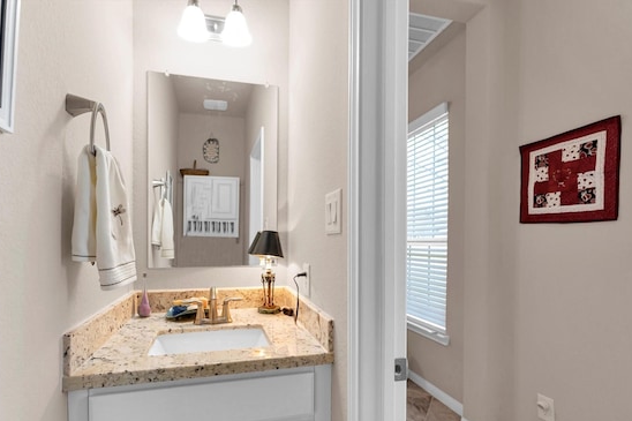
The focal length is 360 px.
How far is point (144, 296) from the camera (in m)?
1.678
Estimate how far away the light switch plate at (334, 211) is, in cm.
117.1
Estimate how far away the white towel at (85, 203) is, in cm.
96.9
